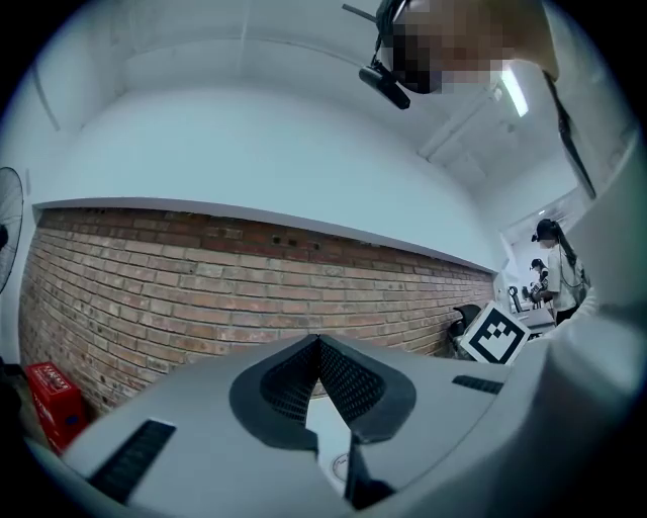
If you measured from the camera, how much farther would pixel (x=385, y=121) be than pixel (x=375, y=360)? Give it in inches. 56.8 inches
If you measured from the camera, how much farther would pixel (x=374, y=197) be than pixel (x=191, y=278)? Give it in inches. 13.7 inches
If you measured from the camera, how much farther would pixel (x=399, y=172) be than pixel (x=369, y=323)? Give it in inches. 15.9 inches
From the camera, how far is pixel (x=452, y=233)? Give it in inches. 47.5 inches
